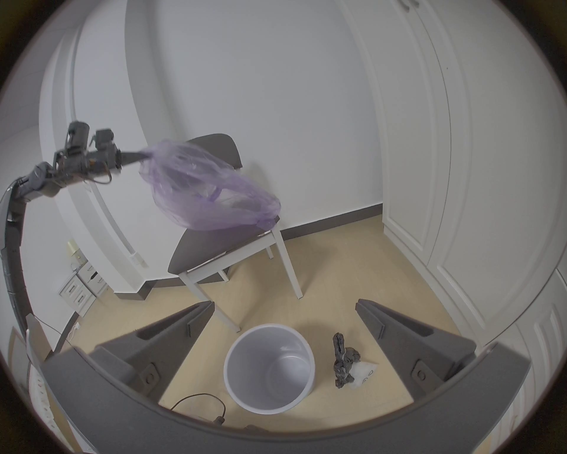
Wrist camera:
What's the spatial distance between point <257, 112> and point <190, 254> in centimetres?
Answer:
78.4cm
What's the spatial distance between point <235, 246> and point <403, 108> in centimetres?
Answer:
74.9cm
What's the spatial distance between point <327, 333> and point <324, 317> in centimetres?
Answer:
7.3cm
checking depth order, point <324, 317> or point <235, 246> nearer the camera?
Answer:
point <235, 246>
